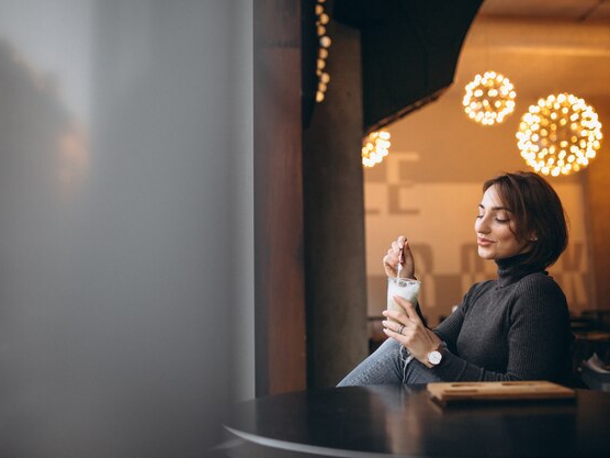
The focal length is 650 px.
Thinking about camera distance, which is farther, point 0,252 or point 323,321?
point 323,321

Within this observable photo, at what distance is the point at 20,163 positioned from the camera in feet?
6.89

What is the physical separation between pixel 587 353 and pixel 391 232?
4.71 m

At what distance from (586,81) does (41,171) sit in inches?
317

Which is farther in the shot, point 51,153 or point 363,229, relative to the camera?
point 363,229

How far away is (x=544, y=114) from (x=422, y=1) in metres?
1.84

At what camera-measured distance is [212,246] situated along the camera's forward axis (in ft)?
7.28

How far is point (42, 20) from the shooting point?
2.16 meters

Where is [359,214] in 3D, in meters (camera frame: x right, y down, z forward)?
(0.32, -0.08, 3.83)

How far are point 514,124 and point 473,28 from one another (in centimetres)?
275

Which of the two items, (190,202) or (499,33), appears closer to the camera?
(190,202)

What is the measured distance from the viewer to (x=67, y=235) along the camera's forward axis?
2113mm

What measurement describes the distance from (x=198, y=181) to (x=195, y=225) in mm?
150

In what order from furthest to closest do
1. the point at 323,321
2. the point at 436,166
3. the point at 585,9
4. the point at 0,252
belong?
1. the point at 436,166
2. the point at 585,9
3. the point at 323,321
4. the point at 0,252

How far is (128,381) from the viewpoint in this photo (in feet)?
6.92

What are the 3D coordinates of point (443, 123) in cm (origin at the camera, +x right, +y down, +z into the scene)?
(196, -149, 915)

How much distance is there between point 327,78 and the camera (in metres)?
3.23

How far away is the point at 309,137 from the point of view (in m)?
3.81

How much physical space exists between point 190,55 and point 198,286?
2.60 feet

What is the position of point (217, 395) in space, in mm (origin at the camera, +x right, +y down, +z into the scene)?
(-290, 555, 2175)

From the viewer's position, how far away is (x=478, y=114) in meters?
5.53

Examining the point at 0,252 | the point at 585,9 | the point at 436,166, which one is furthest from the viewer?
the point at 436,166

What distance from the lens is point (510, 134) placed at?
368 inches
